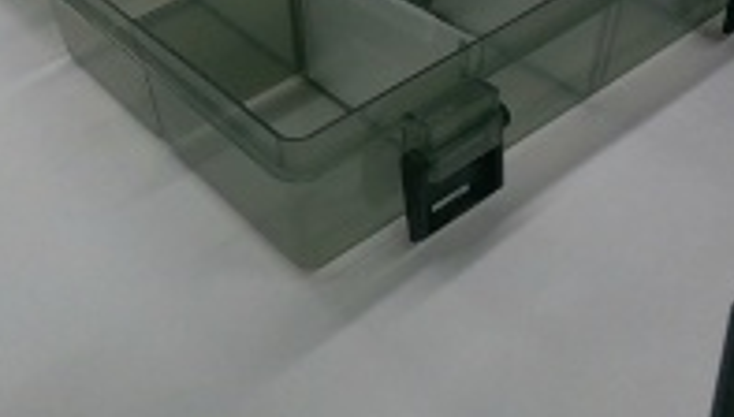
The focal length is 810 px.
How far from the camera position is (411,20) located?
0.626 ft

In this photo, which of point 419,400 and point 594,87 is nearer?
point 419,400

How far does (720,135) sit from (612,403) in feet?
0.296

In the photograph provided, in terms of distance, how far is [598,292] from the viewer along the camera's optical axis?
0.186 metres

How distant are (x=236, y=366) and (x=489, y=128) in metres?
0.075

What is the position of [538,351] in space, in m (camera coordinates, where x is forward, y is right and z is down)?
(0.174, 0.036, 0.031)

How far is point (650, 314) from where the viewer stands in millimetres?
181

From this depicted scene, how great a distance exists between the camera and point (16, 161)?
0.219m

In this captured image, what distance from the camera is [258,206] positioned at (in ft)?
0.616

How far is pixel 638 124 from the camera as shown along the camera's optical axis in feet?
0.739

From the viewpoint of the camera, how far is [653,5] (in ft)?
0.722

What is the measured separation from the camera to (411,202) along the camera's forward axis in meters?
0.181

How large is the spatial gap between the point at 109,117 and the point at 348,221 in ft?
0.297

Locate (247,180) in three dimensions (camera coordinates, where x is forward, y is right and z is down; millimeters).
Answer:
(185, -28, -6)

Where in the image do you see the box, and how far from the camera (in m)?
(370, 53), 0.209 m

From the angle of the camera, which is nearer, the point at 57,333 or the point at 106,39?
the point at 57,333

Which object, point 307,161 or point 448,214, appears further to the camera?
point 448,214
